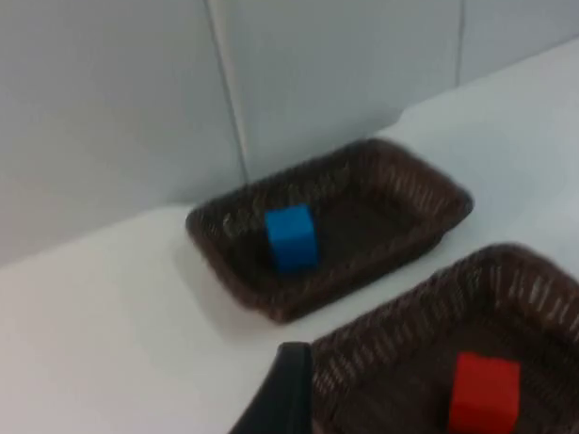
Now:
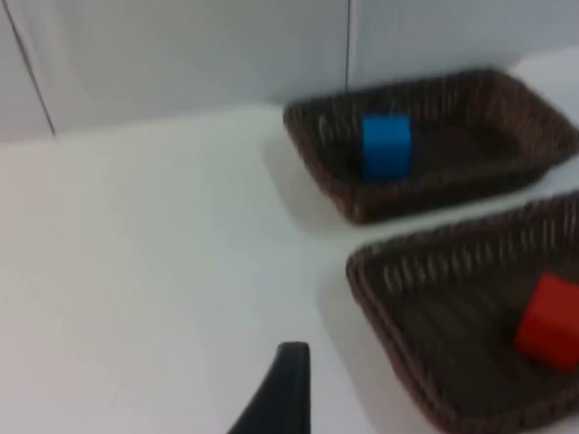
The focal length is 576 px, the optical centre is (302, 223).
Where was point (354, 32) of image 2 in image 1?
[239, 122]
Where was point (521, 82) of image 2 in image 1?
[403, 149]
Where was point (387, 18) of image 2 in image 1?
[268, 104]
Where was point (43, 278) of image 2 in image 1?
out of view
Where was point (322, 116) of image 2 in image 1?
[226, 217]
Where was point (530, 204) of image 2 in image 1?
[435, 276]
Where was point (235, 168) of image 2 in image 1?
[147, 285]
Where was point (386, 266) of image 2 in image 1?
[315, 373]
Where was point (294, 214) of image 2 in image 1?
[215, 324]
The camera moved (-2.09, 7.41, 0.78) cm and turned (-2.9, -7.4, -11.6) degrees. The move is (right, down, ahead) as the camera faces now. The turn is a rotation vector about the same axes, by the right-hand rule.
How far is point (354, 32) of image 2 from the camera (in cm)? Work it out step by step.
In image 1: (239, 122)
Lens distortion: small
Corrected for the turn = (239, 122) rotated by (2.9, 7.4, 11.6) degrees = (338, 89)
Shift in y = 89 - 32 = 57 px
Pixels from centre = 89 - 223 = -134 px
Depth = (focal length * move down - pixels from centre * move ahead) / shift = (576 * 7.41 - (-134) * 0.78) / 57 = (4268.16 - (-104.52)) / 57 = 4372.68 / 57 = 76.7 cm
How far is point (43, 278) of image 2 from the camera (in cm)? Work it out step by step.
In image 1: out of view, so can't triangulate
Estimated depth ≈ 55.3 cm
